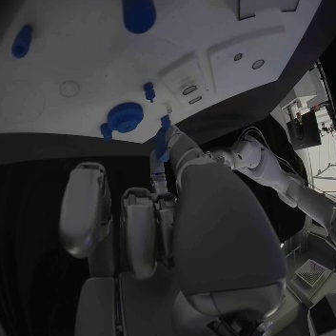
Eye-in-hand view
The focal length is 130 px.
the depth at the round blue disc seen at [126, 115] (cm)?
Around 19.4 cm.
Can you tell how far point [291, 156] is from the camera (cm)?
Point [291, 156] sits about 103.9 cm away.
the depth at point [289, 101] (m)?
I'd estimate 1.092 m.
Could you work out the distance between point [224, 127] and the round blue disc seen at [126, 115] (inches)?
It's about 19.0 in.
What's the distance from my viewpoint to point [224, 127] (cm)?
The depth is 54.0 cm.
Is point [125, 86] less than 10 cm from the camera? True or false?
False
